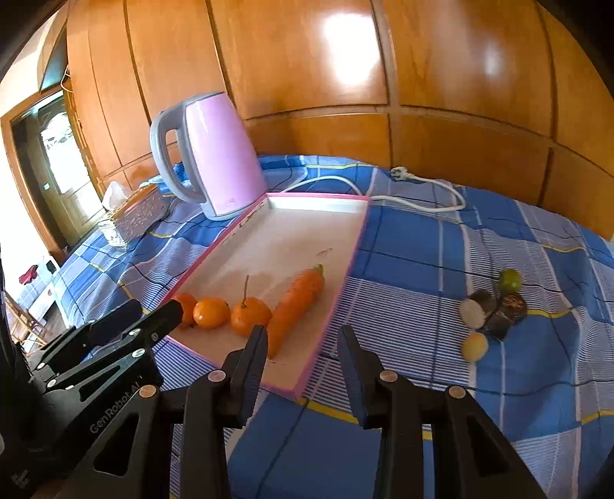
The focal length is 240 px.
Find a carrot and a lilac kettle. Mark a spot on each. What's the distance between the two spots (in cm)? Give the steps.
Carrot: pixel (307, 285), depth ≈ 23.1 cm
Lilac kettle: pixel (216, 149), depth ≈ 34.4 cm
Difference across the image ≈ 26.2 cm
Depth difference = 34.4 - 23.1 = 11.3 cm
Total distance = sqrt(difference across the image^2 + depth difference^2) = sqrt(26.2^2 + 11.3^2) = 28.5 cm
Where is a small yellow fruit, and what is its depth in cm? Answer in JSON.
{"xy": [474, 349], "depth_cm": 15.8}
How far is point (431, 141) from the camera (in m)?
0.38
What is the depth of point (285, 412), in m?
0.16
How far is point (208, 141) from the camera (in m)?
0.33
